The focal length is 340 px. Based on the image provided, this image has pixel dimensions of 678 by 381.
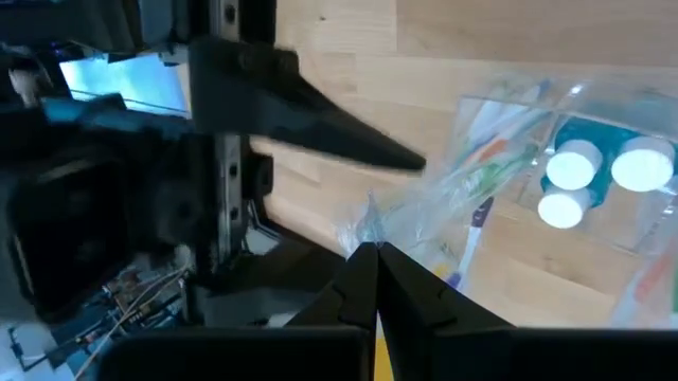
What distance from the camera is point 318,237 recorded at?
555 mm

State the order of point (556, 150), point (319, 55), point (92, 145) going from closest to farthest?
point (92, 145) → point (556, 150) → point (319, 55)

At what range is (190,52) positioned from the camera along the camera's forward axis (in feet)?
0.34

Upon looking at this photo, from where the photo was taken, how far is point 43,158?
4.04 inches

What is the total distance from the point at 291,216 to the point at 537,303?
1.236 feet

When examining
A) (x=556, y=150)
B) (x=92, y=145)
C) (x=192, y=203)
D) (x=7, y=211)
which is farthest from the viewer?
(x=556, y=150)

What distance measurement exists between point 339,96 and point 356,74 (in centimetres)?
3.7

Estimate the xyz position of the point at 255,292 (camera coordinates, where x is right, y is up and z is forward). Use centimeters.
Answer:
(-3.5, -4.0, 14.0)

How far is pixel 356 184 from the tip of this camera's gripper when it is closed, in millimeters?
334

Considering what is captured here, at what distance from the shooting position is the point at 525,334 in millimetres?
35

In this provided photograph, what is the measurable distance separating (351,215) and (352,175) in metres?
0.07

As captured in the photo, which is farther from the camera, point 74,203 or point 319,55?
point 319,55

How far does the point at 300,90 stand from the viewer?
0.14 m

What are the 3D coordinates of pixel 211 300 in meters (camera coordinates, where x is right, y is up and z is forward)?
(-0.053, -0.043, 0.138)

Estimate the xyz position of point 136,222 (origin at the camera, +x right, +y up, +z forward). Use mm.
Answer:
(-83, -12, 138)

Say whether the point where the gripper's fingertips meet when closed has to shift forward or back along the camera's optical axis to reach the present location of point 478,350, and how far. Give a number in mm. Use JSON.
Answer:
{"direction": "back", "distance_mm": 67}

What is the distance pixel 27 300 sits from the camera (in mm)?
98

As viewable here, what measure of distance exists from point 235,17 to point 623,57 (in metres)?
0.24

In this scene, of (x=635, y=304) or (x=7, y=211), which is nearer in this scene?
(x=7, y=211)

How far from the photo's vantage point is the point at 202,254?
0.15 meters

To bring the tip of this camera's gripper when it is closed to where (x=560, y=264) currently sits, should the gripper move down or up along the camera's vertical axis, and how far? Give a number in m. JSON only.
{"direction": "down", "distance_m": 0.044}

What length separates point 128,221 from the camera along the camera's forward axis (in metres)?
0.14

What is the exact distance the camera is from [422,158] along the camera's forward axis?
0.11 metres

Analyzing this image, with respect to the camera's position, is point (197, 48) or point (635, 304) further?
point (635, 304)

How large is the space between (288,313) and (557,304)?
0.30m

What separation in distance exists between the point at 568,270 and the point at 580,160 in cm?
17.4

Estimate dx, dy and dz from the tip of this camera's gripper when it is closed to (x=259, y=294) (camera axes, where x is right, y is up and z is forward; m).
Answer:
(-0.044, -0.022, 0.030)
